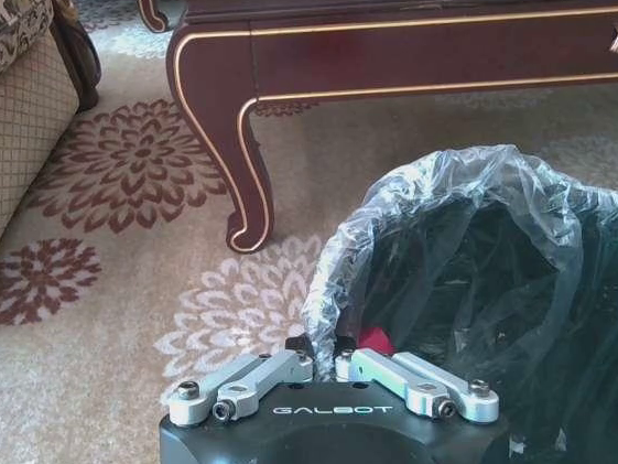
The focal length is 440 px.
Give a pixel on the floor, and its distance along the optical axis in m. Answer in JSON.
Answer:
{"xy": [107, 305], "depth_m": 0.763}

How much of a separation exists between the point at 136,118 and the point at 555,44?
3.485 feet

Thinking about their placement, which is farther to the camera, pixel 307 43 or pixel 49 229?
pixel 49 229

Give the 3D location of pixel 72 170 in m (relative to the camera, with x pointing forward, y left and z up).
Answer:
(1.071, 0.595, 0.155)

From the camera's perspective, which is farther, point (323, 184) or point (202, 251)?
point (323, 184)

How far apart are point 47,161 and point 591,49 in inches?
46.19

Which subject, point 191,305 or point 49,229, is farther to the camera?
point 49,229

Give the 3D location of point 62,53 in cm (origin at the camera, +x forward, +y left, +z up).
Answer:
(113.2, 65.2, 47.2)

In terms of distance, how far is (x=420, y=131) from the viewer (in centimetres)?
116.3

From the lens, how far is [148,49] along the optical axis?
164.1cm

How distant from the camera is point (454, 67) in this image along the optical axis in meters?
0.631

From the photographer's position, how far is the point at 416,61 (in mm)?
619

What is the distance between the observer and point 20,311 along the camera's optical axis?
0.757 meters

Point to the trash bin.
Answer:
(559, 305)

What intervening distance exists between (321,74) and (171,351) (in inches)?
19.20

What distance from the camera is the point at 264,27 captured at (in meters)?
0.569

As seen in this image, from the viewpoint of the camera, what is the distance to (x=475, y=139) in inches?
44.35

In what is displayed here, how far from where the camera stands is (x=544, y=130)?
3.785ft

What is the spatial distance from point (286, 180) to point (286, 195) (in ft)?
0.189
